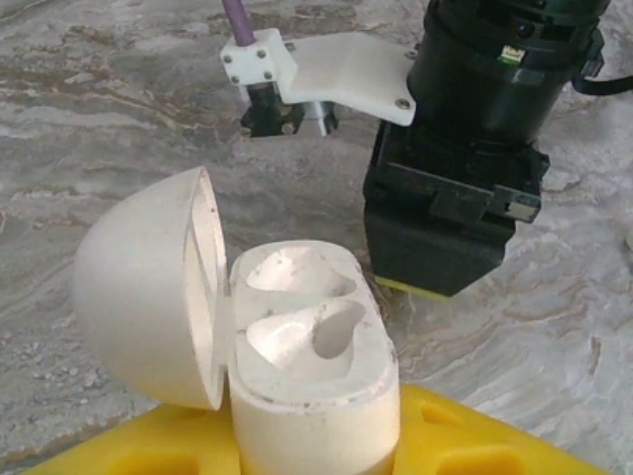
What distance separates the point at (274, 67) from the camera? Answer in centimeters.
Approximately 22.0 cm.

What distance separates the point at (611, 150) from the camera? Answer in centimeters.
Approximately 43.5 cm.

What distance separates the charging case @ (311, 397) from the camera? Answer in centimeters.
Approximately 6.6 cm.

What distance separates the point at (611, 113) from the camera? Answer in centimeters.
Approximately 46.5 cm.

What distance separates the point at (102, 413) from the camera? Answer in centimeters.
Approximately 24.3 cm.

